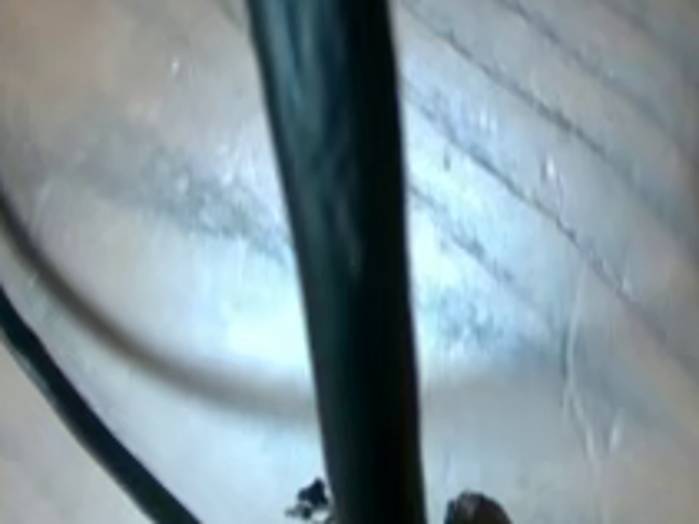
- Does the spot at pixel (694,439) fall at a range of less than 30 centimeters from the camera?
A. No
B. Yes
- B.
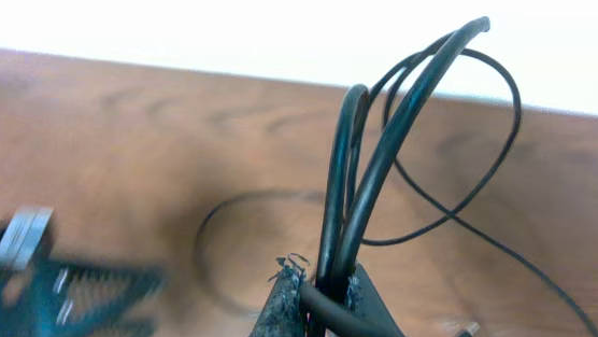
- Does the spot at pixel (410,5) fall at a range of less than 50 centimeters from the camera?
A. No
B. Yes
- B.
